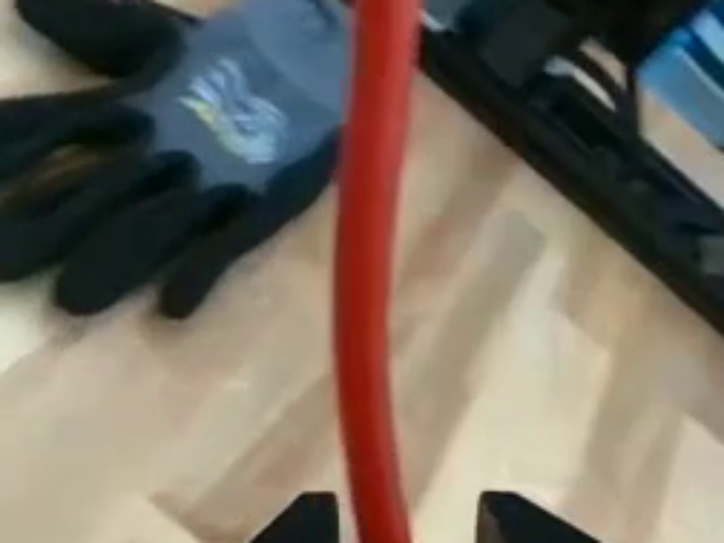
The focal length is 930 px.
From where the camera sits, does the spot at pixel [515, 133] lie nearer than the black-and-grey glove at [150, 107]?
no
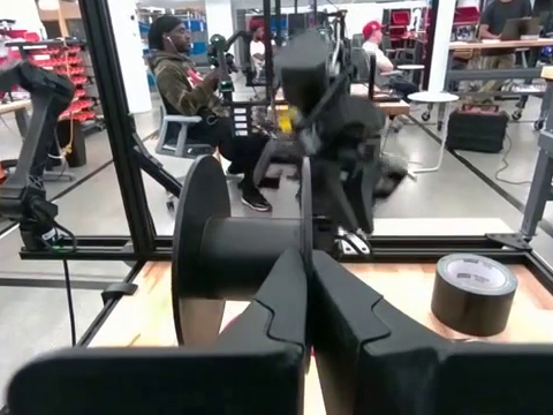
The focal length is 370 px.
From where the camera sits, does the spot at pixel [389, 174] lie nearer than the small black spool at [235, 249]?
no
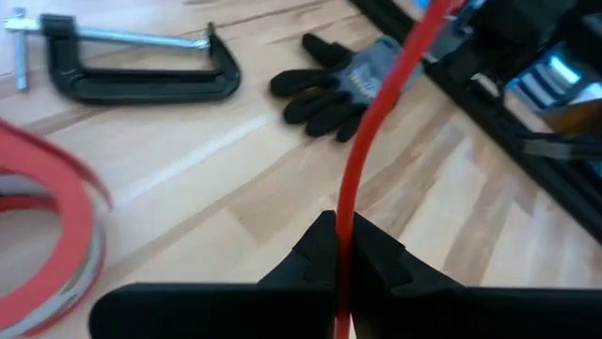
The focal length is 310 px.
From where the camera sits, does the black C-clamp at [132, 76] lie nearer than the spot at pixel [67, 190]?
no
